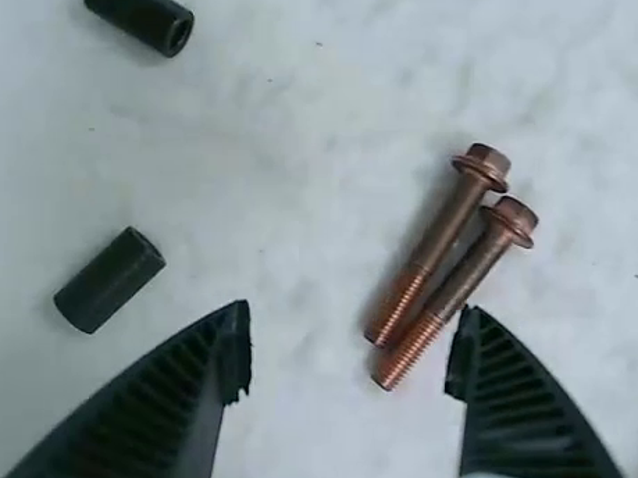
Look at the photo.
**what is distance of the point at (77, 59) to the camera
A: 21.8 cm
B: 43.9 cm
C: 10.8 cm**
A

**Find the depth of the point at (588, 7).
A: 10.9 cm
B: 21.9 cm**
B

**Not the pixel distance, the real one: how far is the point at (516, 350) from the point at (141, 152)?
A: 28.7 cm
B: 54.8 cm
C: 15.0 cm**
C

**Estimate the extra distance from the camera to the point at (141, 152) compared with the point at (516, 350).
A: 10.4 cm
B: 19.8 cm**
A

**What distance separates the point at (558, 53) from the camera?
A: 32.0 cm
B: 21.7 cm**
B

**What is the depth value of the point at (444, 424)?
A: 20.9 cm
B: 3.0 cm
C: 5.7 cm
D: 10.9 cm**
A

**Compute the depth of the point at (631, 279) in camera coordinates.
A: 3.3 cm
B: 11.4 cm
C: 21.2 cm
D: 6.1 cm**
C

